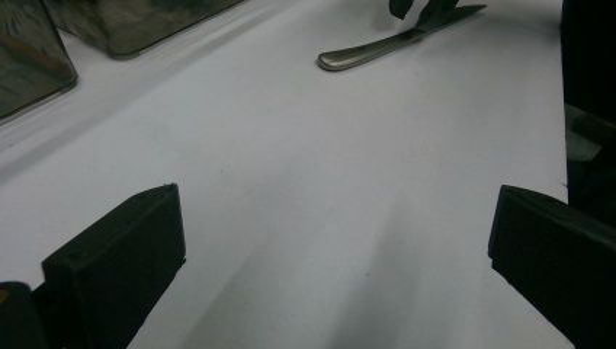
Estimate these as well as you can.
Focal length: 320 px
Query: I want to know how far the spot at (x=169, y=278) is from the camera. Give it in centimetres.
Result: 8.1 centimetres
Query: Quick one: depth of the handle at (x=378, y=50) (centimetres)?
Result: 23.8 centimetres
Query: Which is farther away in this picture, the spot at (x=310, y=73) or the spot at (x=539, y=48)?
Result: the spot at (x=539, y=48)
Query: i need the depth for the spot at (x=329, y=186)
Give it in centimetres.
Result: 15.6 centimetres
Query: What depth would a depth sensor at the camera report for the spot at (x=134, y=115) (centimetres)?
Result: 16.5 centimetres
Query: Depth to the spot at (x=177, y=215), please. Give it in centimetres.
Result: 8.2 centimetres
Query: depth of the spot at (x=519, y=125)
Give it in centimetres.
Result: 21.3 centimetres
